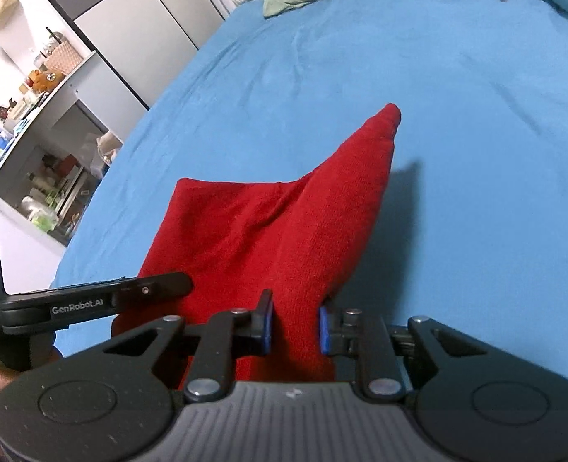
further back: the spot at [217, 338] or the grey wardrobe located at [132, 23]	The grey wardrobe located at [132, 23]
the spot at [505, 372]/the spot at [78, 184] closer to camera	The spot at [505, 372]
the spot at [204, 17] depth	130.0cm
